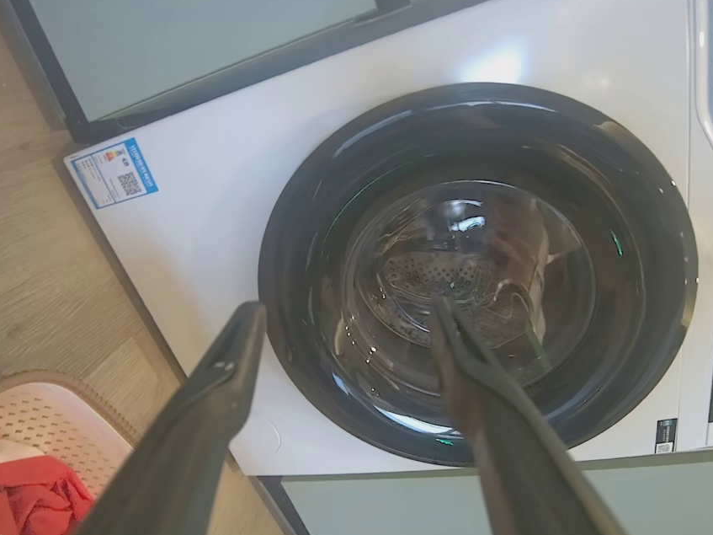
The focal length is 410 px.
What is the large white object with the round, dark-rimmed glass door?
A front-loading laundry machine.
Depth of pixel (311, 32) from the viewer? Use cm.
Approx. 39.4 cm
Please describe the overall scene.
A white front-loading laundry machine with a closed, dark-rimmed round door stands between pale greenish panels. A light-colored perforated basket holding red fabric rests on the wood-look floor nearby. Two dark gripper fingers extend into view in front of the machine.
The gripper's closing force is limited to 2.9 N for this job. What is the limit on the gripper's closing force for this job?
The gripper's closing force is limited to 2.9 N.
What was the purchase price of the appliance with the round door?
The purchase price cannot be determined from the photo.
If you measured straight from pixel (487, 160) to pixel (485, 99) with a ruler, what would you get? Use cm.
Approx. 6.3 cm
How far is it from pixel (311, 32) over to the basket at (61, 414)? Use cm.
Approx. 43.5 cm
